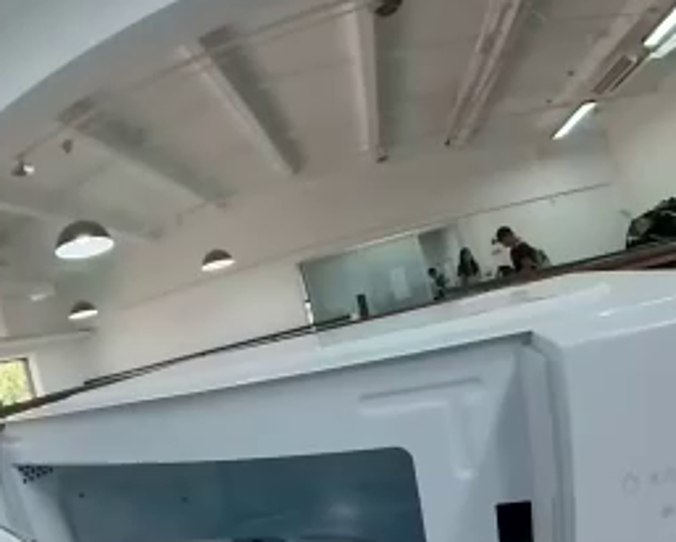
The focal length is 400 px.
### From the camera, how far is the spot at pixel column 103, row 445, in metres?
0.173m

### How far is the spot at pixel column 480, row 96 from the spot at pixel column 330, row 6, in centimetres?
240.2cm

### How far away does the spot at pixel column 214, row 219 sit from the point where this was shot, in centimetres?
540.5cm

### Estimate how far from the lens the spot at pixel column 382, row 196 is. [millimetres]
5517mm

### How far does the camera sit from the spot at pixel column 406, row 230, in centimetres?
548.2cm

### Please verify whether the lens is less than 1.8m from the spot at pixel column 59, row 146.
no

